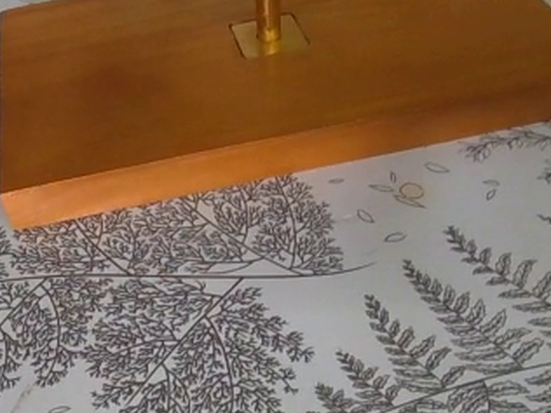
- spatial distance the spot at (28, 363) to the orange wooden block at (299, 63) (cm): 14.2
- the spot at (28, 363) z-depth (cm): 18.5
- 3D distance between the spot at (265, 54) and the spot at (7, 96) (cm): 9.8
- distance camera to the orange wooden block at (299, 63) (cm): 25.4
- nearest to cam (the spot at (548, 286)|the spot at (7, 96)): spot at (548, 286)
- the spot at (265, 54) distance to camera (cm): 25.8
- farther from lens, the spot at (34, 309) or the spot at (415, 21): spot at (415, 21)
